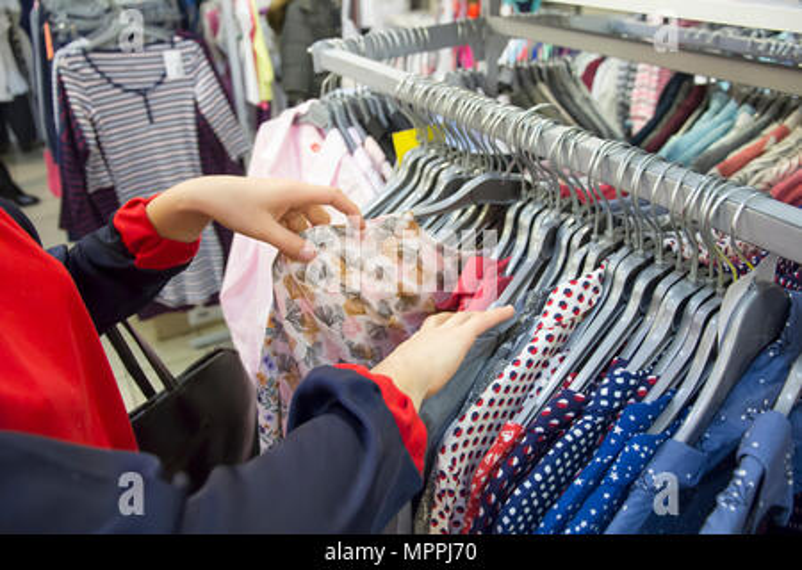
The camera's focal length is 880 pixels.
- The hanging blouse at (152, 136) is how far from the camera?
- Roughly 6.9ft.
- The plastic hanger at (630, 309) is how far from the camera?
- Roughly 3.1ft.
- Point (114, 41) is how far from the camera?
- Roughly 6.7ft.
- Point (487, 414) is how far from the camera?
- Roughly 3.0ft.
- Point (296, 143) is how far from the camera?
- Roughly 4.8ft.
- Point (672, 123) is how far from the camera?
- Roughly 4.9ft.
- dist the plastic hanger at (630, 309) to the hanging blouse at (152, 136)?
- Roughly 4.9ft.
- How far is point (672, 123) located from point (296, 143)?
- Roughly 2.1ft.
